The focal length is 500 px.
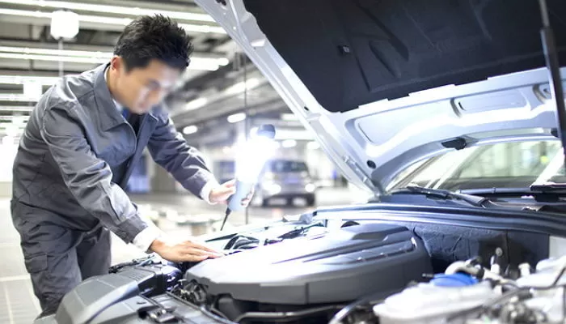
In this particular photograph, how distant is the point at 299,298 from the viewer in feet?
3.72

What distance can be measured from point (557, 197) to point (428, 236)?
49cm

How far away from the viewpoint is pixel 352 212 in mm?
1937

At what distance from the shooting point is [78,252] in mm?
2088

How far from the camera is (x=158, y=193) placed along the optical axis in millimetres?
15336

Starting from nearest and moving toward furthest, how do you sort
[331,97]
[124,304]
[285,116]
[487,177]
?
1. [124,304]
2. [331,97]
3. [487,177]
4. [285,116]

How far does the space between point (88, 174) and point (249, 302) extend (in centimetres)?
71

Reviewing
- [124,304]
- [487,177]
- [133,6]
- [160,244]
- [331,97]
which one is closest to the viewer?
[124,304]

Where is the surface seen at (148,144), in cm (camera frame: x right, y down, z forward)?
(-59, -8, 220)

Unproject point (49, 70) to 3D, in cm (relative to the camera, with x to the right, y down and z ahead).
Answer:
(-178, -70, 380)

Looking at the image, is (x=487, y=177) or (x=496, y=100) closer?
(x=496, y=100)

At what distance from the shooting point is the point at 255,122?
30.0ft

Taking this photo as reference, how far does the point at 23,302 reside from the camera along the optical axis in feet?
10.6

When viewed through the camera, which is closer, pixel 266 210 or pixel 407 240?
pixel 407 240

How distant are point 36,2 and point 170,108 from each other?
171 cm

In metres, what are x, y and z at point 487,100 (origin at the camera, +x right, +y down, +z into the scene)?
(0.67, -0.20, 1.62)

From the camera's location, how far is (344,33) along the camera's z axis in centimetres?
162

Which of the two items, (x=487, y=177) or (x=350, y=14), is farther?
(x=487, y=177)

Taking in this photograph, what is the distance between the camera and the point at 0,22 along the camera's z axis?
11.7ft

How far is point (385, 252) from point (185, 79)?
4.11m

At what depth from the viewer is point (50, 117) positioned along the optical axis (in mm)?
1672

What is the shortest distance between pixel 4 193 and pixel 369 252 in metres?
2.73

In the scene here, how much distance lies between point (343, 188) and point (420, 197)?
727 inches
